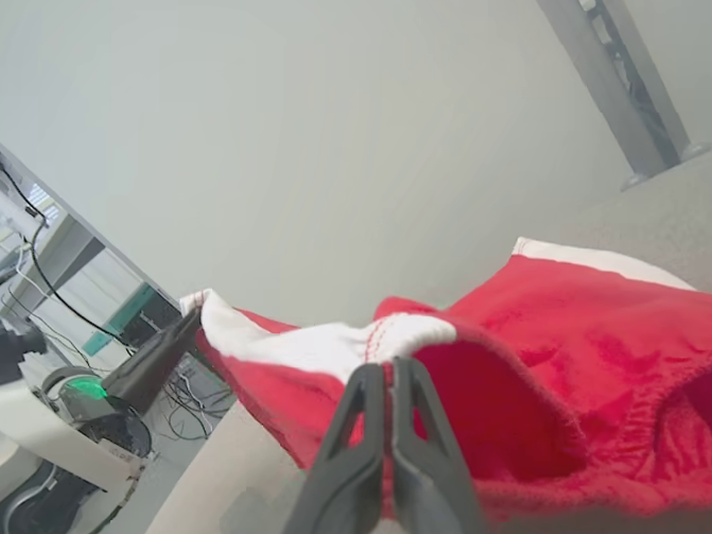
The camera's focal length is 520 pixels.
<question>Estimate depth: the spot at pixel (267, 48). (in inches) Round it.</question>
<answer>30 inches.</answer>
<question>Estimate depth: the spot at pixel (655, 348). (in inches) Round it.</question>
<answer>7 inches.</answer>
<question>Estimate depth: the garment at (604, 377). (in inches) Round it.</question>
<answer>7 inches.</answer>
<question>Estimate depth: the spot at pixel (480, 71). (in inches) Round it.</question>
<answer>26 inches.</answer>
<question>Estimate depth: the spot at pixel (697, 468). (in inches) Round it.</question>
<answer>6 inches.</answer>
